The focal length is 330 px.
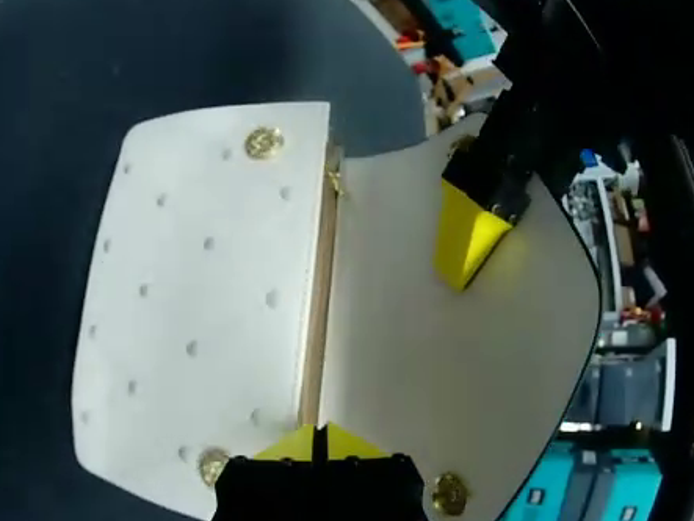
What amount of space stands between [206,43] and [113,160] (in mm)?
160

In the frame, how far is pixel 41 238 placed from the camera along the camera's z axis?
14.3cm

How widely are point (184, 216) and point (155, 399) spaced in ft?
0.29

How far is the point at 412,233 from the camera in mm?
160

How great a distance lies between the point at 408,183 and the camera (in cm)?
16.8

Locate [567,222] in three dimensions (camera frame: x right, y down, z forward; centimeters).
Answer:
(8.1, -1.6, 10.3)

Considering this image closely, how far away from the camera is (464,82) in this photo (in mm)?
2970

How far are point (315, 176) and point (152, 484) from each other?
16.3cm

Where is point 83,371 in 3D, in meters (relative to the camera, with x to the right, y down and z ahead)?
(-0.140, 0.055, 0.129)

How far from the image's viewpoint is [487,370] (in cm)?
11.6

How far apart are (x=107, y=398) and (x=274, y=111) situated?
6.65 inches

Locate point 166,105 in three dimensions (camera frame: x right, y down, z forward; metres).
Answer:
(-0.143, -0.133, 0.223)

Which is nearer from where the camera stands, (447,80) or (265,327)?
(265,327)

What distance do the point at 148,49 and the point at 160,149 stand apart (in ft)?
0.46

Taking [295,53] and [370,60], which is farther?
[370,60]

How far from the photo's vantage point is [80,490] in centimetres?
12.7

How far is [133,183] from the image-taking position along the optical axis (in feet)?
0.53

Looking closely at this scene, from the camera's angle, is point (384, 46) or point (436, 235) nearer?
point (436, 235)

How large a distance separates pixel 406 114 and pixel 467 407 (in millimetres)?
582

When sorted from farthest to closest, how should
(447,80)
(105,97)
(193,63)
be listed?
1. (447,80)
2. (193,63)
3. (105,97)

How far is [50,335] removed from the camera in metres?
0.14

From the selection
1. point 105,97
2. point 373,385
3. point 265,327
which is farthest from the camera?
point 105,97

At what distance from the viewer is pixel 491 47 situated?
108.3 cm
